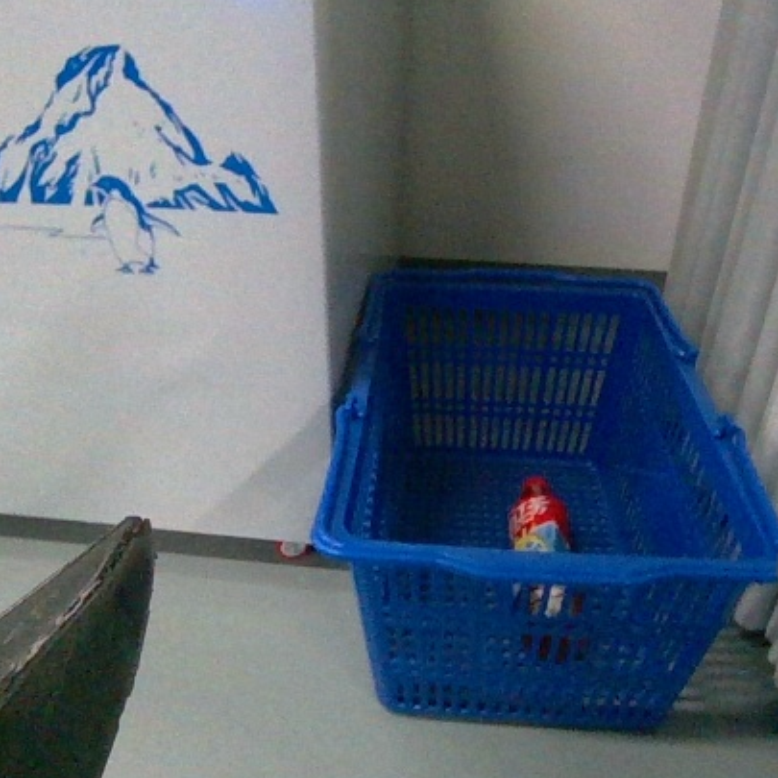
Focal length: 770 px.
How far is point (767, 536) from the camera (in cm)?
54.2
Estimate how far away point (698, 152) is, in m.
0.906
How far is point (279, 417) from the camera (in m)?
0.717
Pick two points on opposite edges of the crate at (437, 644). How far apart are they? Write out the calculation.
Actual size ≈ 33.8 cm
Opposite edges: (325, 481), (777, 516)
Size in pixels = sqrt((777 - 325)^2 + (516 - 481)^2) = 453 px
